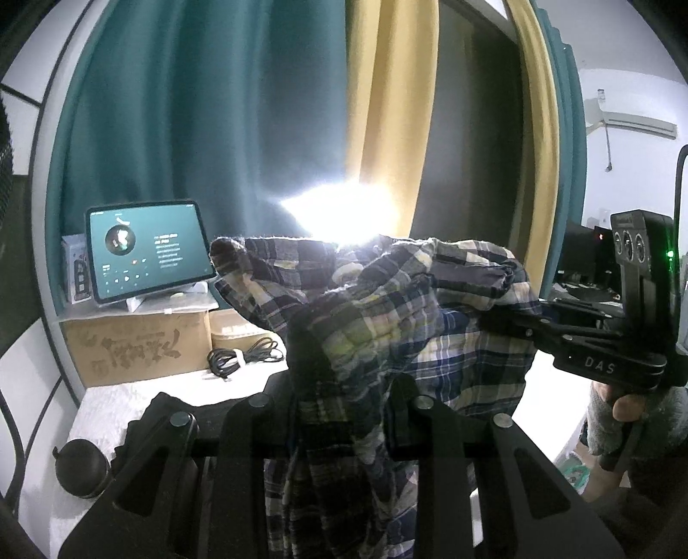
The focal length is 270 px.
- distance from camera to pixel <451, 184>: 78.6 centimeters
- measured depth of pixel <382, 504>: 7.5 centimeters
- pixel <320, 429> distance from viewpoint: 7.5 centimeters
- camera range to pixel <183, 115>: 35.6 centimeters
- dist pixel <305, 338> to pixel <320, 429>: 3.0 centimeters
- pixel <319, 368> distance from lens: 7.4 centimeters
